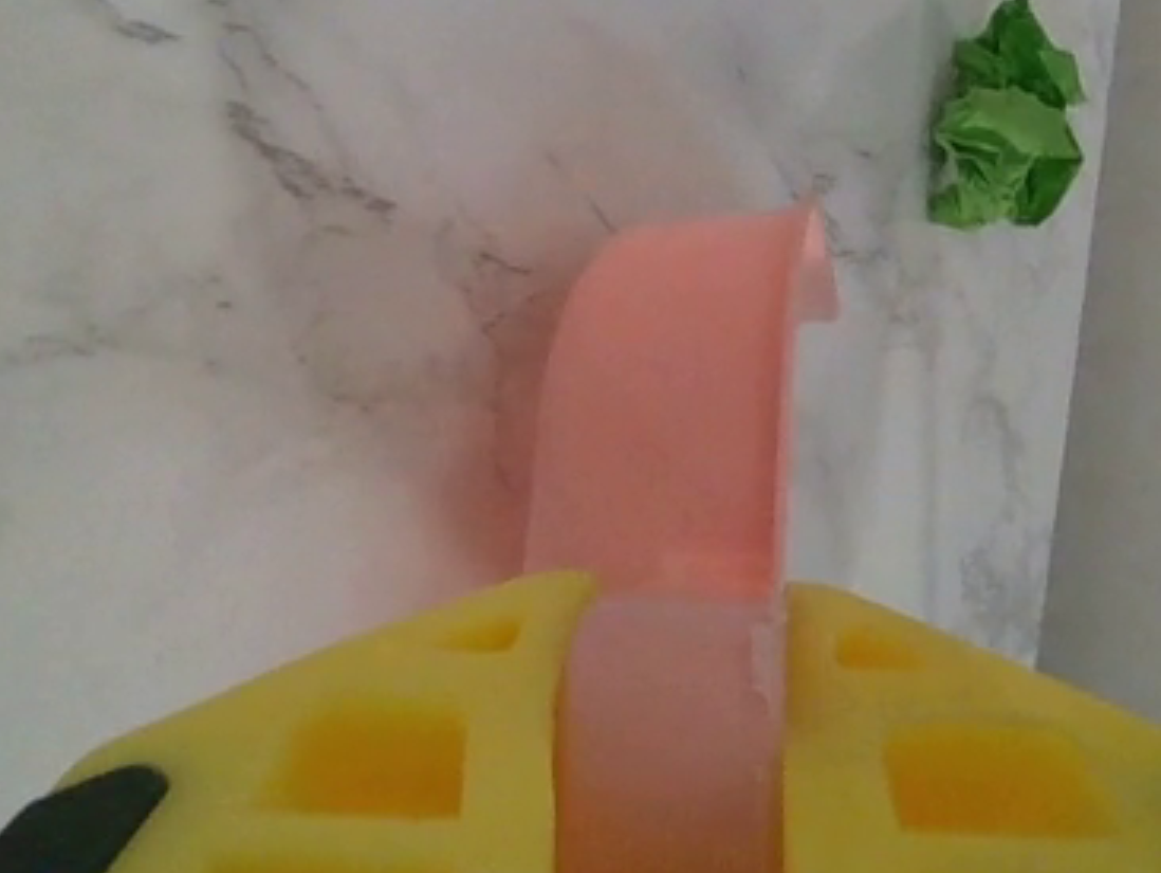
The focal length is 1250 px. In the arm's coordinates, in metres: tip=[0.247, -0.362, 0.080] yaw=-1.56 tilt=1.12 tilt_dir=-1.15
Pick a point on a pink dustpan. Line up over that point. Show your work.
Pink dustpan: pixel (683, 830)
Spot straight below the gripper: (97, 499)
Offset right in the picture ≈ -0.022 m, after correcting for the viewing angle (in raw pixels, the point is right of the landing spot)
Offset up in the picture ≈ 0.001 m
Picture right, in the arm's axes = (cos(yaw), sin(yaw)) = (cos(-1.56), sin(-1.56)) = (0.011, -1.000)
Picture up, in the arm's axes = (-sin(yaw), cos(yaw)) = (1.000, 0.011)
Move = offset right × picture right + offset up × picture up = -0.022 × (0.011, -1.000) + 0.001 × (1.000, 0.011) = (0.001, 0.022) m
Target = tip + move = (0.247, -0.362) + (0.001, 0.022) = (0.248, -0.340) m
Length of the move = √(0.001² + 0.022²) = 0.022 m
Lined up to begin with (within 0.02 m)? 0.022 ≥ 0.02, so no
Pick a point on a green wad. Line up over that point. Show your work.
Green wad: pixel (1007, 157)
Spot straight below the gripper: (97, 499)
Offset right in the picture ≈ 0.263 m
Offset up in the picture ≈ 0.023 m
Picture right, in the arm's axes = (cos(yaw), sin(yaw)) = (cos(-1.56), sin(-1.56)) = (0.011, -1.000)
Picture up, in the arm's axes = (-sin(yaw), cos(yaw)) = (1.000, 0.011)
Move = offset right × picture right + offset up × picture up = 0.263 × (0.011, -1.000) + 0.023 × (1.000, 0.011) = (0.026, -0.263) m
Target = tip + move = (0.247, -0.362) + (0.026, -0.263) = (0.273, -0.625) m
Length of the move = √(0.026² + (-0.263)²) = 0.264 m
Lined up to begin with (within 0.02 m)? 0.264 ≥ 0.02, so no
